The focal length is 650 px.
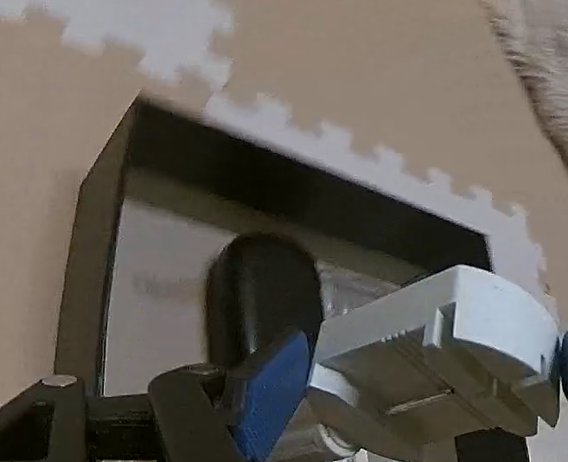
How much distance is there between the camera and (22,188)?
0.887ft

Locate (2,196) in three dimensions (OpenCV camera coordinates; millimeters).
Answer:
(-124, -13, 263)

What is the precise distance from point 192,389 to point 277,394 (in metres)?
0.03

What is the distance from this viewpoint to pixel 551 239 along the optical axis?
20.32 inches

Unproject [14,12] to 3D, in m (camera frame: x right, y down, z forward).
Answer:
(-0.146, -0.108, 0.303)

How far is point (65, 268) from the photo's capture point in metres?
0.27

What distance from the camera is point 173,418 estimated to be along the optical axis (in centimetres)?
9.2

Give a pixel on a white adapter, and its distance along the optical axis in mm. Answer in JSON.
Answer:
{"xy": [445, 357], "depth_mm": 129}

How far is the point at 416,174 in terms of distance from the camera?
442 millimetres

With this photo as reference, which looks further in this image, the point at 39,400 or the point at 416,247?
the point at 416,247

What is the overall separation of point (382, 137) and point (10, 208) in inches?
10.36

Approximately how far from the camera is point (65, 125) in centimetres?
29.7

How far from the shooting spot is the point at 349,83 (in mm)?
443

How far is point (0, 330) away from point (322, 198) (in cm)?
15.8

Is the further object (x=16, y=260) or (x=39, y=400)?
(x=16, y=260)

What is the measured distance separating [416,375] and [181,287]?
17.0cm

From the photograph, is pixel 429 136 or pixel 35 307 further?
pixel 429 136

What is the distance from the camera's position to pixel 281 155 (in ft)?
0.90
